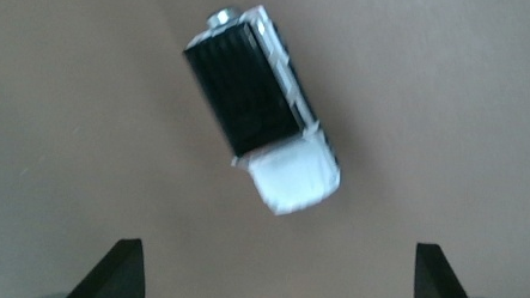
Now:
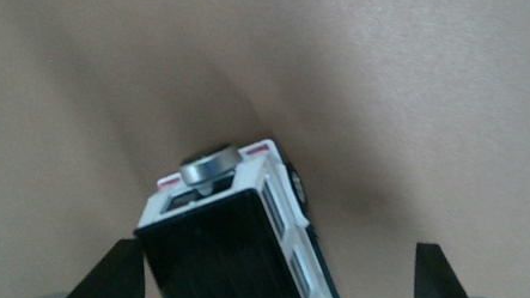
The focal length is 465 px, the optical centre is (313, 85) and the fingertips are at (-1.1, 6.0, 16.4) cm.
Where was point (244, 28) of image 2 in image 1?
out of view
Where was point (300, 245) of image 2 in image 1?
[281, 65]
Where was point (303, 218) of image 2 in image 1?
[285, 56]
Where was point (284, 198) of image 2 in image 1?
[270, 35]
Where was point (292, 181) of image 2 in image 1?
[277, 33]
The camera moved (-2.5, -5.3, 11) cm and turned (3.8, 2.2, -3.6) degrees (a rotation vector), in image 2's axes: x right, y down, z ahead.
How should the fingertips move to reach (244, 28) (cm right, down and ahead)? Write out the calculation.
Same point in image 1: out of view, so can't triangulate
Depth ~ 19.1 cm
Right of the camera = (x - centre x) * depth / focal length = (244 - 313) * 19.1 / 465 = -2.8 cm
Down from the camera = (y - centre y) * depth / focal length = (28 - 85) * 19.1 / 465 = -2.3 cm
From the fingertips = (right, down, depth) - fingertips = (-2.8, -2.3, 19.1) - (-1.1, 6.0, 16.4) = (-1.7, -8.3, 2.7) cm
Between the fingers? no
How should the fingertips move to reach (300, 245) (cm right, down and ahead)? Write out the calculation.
Same point in image 1: (281, 65)
Lens distortion: small
With the camera's turn undone = (281, 65) rotated by (-3.8, -2.2, 3.6) degrees = (263, 93)
Shift in y = 93 - 245 = -152 px
Pixels from centre = 93 - 85 = 8 px
Depth = (focal length * move down - pixels from centre * move ahead) / shift = (465 * (-5.3) - 8 * 11) / (-152) = (-2464.5 - 88) / (-152) = -2552.5 / (-152) = 16.8 cm
Right of the camera = (x - centre x) * depth / focal length = (300 - 313) * 16.8 / 465 = -0.5 cm
Down from the camera = (y - centre y) * depth / focal length = (245 - 85) * 16.8 / 465 = 5.8 cm
From the fingertips = (right, down, depth) - fingertips = (-0.5, 5.8, 16.8) - (-1.1, 6.0, 16.4) = (0.6, -0.2, 0.4) cm
Between the fingers? yes
